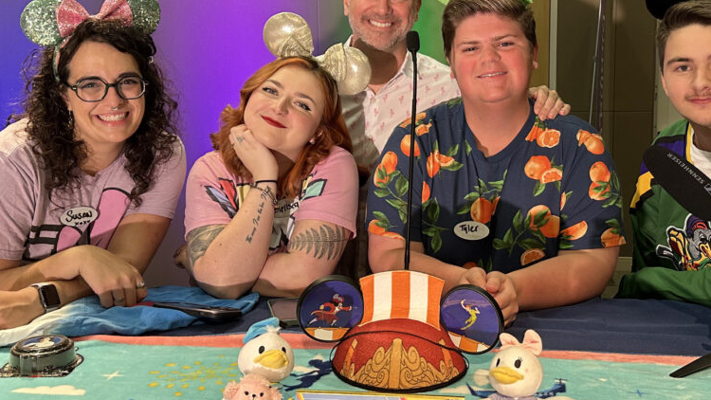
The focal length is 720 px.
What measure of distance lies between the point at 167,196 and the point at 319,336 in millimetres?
951

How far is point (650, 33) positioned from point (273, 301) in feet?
12.0

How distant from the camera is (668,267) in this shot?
1767mm

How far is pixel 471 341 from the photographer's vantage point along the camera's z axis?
1.13 meters

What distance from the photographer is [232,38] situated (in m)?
2.82

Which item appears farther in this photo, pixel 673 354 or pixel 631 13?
pixel 631 13

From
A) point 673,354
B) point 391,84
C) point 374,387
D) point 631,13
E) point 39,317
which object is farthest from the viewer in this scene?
point 631,13

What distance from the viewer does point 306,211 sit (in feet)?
6.02

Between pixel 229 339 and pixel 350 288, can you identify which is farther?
pixel 229 339

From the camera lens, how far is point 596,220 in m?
1.68

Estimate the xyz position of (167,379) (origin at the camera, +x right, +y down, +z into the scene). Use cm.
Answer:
(-31, 29, 120)

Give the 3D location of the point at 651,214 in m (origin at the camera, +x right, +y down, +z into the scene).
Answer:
(0.75, 0.04, 1.80)

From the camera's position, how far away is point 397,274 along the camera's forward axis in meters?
1.10

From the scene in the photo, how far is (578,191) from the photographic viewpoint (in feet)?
5.58

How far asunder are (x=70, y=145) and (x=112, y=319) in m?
0.62

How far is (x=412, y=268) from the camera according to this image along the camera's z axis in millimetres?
1665

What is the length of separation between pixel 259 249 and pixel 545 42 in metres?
3.10

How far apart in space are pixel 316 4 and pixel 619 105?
249 centimetres

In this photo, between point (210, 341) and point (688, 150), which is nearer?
point (210, 341)

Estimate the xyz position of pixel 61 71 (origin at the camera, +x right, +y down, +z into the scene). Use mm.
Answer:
(-759, -332, 1923)

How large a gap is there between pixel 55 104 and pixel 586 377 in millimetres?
1494

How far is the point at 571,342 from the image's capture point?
1336mm

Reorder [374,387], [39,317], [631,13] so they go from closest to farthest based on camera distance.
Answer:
[374,387] → [39,317] → [631,13]
